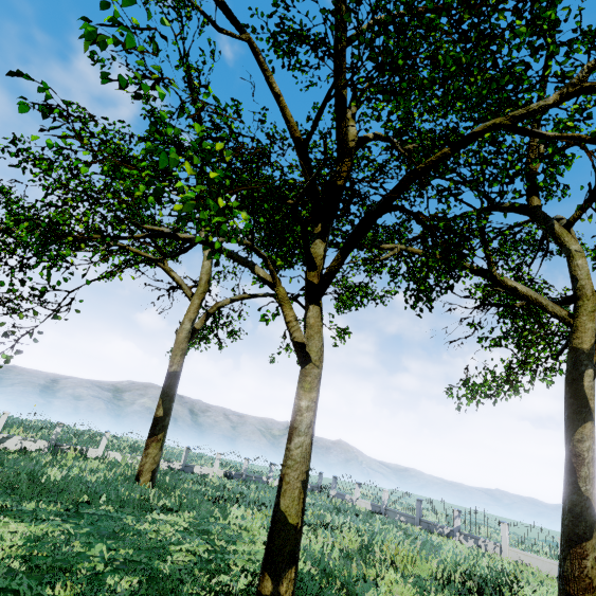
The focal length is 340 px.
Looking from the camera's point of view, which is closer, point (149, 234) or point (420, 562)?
point (149, 234)

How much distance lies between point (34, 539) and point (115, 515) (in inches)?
175

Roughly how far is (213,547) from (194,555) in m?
1.34

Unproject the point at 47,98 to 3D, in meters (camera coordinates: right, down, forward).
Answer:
(-3.71, -2.93, 5.10)

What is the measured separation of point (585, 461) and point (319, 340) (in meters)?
8.50

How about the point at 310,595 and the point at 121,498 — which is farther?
the point at 121,498

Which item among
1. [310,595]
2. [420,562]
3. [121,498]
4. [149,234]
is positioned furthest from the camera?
[121,498]

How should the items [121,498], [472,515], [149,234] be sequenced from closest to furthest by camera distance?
1. [149,234]
2. [121,498]
3. [472,515]

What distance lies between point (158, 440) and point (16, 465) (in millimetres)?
7316

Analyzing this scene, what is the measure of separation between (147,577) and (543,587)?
55.6ft

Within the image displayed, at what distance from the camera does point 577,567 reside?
8804 mm

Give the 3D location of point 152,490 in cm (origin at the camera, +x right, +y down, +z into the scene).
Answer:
(-751, 1001, 1723)

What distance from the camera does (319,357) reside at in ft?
29.6

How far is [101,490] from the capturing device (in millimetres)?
15396

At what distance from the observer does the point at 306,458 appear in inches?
306

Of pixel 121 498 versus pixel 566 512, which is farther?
pixel 121 498

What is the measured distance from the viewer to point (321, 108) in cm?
1032

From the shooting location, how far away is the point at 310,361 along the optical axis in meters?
8.87

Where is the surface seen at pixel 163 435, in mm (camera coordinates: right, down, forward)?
(-8014, 8239, 19923)

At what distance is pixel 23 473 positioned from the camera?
16.0 m

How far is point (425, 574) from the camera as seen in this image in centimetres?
1262

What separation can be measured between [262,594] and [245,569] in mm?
5108

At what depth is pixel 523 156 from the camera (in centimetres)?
1081
